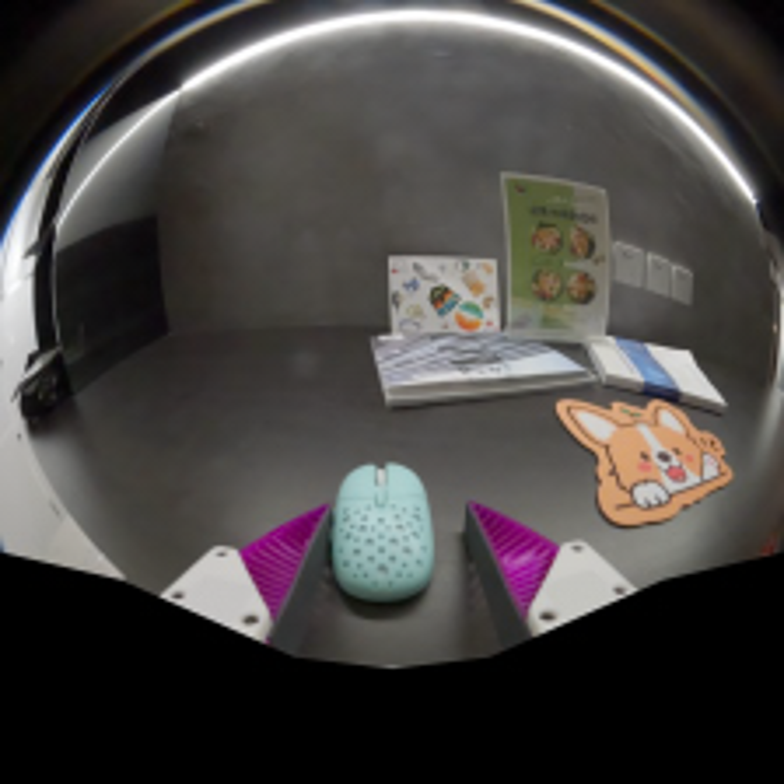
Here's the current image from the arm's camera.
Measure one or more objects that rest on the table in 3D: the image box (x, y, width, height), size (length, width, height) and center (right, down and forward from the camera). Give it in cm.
- mint green computer mouse: [332, 462, 102, 140], [7.1, 5.0, 4.7], [-0.4, 8.3, 15.6] cm

